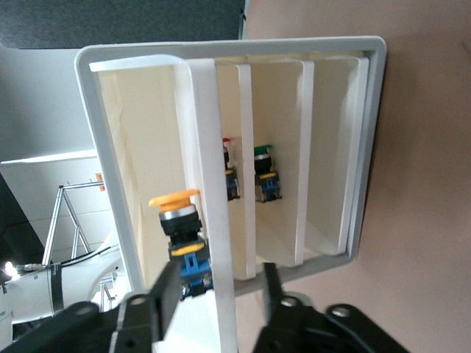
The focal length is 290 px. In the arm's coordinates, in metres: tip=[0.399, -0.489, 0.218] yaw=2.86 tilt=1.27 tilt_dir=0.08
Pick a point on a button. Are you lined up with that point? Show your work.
Button: at (180, 232)
Where the gripper would land if it went straight down: right of the picture
Error right in the picture ≈ -0.069 m
Error up in the picture ≈ -0.004 m
Picture right, in the arm's axes = (cos(yaw), sin(yaw)) = (cos(2.86), sin(2.86)) = (-0.961, 0.278)
Picture up, in the arm's axes = (-sin(yaw), cos(yaw)) = (-0.278, -0.961)
Move = error right × picture right + error up × picture up = -0.069 × (-0.961, 0.278) + (-0.004) × (-0.278, -0.961) = (0.067, -0.015) m
New position = tip + move = (0.399, -0.489) + (0.067, -0.015) = (0.466, -0.504) m
Length of the move = √(0.067² + (-0.015)²) = 0.069 m
Lined up (within 0.02 m)? 0.069 ≥ 0.02, so no
